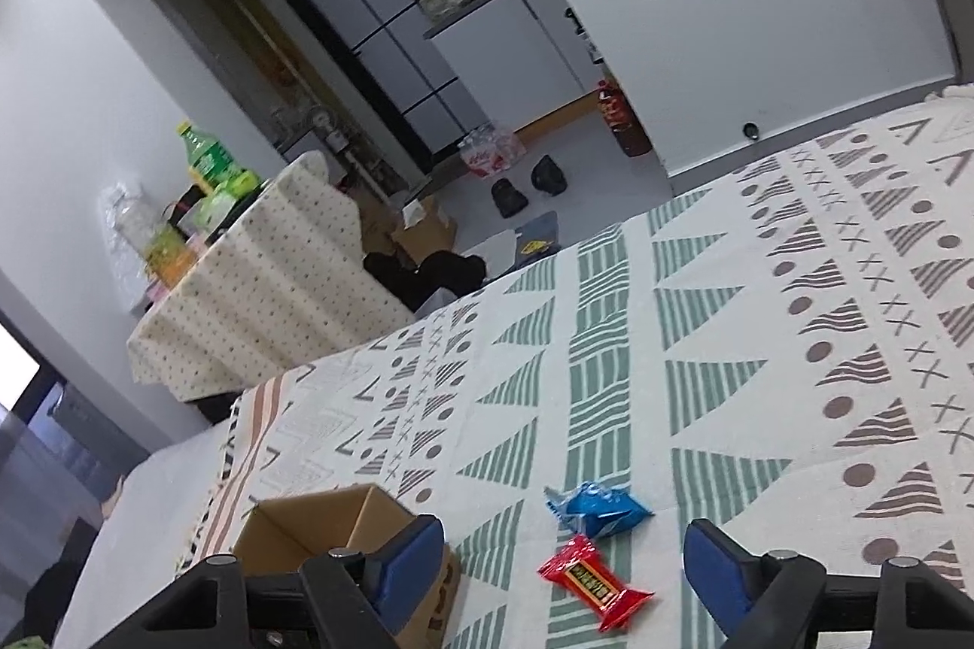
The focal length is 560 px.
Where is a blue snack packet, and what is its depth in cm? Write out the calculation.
Location: (592, 511)
Endpoints: (555, 515), (640, 504)
Apparent size = sqrt((640 - 555)^2 + (515 - 504)^2) = 86 px
Real size ≈ 5.0 cm
Depth = focal length * real size / apparent size = 560 * 5.0 / 86 = 32.6 cm
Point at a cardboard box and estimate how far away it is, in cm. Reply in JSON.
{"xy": [287, 532], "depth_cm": 40.3}
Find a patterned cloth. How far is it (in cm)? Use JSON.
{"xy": [877, 345], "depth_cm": 30.3}
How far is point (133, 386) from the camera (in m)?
1.443
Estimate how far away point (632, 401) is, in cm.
39.4
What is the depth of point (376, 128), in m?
3.036
